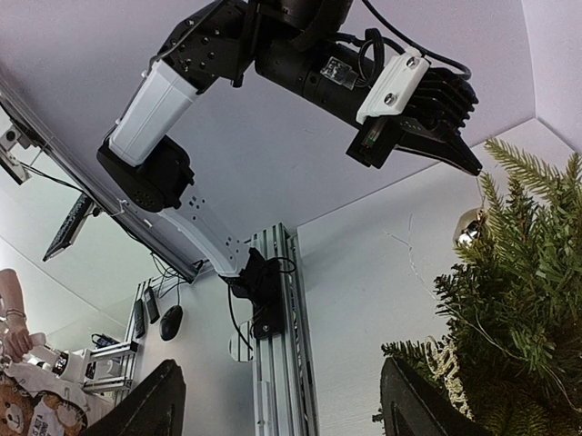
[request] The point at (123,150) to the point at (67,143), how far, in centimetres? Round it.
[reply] Approximately 39 centimetres.
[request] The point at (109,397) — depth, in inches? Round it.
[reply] Close to 30 inches.
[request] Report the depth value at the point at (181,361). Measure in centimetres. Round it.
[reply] Approximately 69 centimetres.
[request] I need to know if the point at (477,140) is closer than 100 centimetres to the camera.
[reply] Yep.
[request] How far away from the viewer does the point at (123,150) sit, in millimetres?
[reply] About 354 millimetres.
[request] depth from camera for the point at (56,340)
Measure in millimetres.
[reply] About 1995 millimetres.
